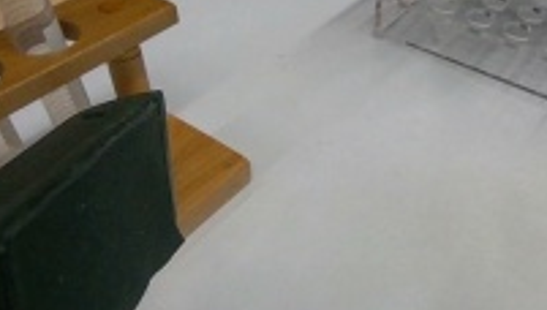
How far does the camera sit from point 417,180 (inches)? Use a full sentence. The camera is separated from point 417,180 by 11.3 inches.
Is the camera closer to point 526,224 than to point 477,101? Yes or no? Yes
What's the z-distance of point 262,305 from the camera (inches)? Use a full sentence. The scene depth at point 262,305 is 9.7 inches.
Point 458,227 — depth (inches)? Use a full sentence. Point 458,227 has a depth from the camera of 10.4 inches.
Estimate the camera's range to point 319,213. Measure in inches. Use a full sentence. From where the picture was taken, point 319,213 is about 10.9 inches away.
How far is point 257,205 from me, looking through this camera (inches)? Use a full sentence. Relative to the camera, point 257,205 sits at a depth of 11.2 inches.
